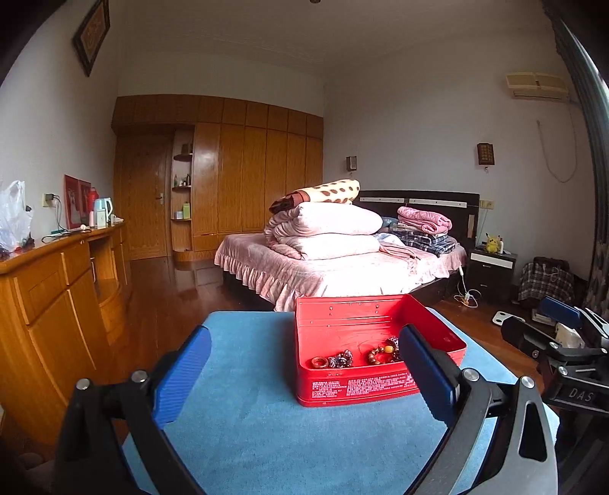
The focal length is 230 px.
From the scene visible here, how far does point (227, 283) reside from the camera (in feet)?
7.844

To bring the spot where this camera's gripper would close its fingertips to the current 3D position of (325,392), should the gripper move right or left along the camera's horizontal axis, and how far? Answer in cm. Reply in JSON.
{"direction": "right", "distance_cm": 2.6}

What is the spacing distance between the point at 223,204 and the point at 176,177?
89.8cm

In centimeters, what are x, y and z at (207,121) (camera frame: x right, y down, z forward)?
(-142.6, -203.0, 280.5)

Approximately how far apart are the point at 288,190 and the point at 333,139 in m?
1.235

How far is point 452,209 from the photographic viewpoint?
2.192m

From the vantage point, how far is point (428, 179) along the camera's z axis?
2.442m

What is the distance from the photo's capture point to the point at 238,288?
2158 mm

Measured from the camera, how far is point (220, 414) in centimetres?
23.5

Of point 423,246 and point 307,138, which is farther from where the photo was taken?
point 307,138

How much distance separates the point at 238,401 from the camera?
26.3cm

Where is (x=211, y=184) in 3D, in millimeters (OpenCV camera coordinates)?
(-1349, -1093, 3091)

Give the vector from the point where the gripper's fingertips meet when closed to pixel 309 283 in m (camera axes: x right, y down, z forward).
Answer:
(0.023, 0.078, 0.968)

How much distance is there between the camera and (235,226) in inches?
134.43

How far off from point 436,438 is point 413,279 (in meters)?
1.393

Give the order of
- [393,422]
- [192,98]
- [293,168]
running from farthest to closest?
[293,168]
[192,98]
[393,422]

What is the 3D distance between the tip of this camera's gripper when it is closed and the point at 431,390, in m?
0.080

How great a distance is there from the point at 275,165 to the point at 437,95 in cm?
269.0

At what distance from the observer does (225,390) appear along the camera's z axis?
28.0 cm

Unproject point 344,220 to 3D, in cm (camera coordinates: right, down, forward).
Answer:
(23.2, -22.8, 133.9)

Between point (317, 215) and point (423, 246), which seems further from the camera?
point (423, 246)

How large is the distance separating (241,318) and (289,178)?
3.571 meters

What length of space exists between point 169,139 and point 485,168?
171.98 inches

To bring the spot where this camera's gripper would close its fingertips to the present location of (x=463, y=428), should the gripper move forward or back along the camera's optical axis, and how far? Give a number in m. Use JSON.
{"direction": "back", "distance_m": 0.090}

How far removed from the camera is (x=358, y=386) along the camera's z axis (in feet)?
0.837

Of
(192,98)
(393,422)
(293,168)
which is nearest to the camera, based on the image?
(393,422)

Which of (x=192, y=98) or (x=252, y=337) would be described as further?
(x=192, y=98)
